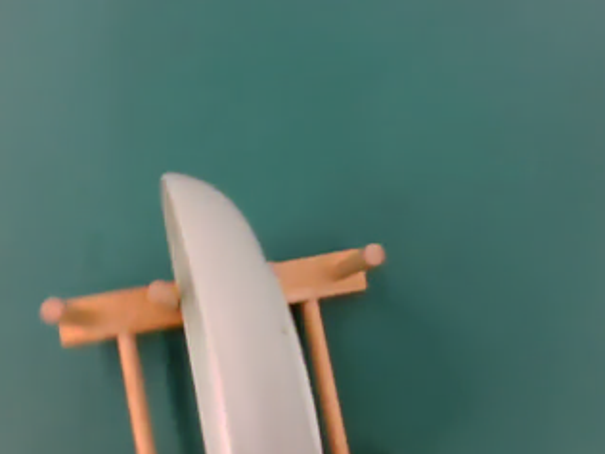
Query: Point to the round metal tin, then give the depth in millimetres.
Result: I can't find the round metal tin in this picture.
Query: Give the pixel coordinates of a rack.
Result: 121,313
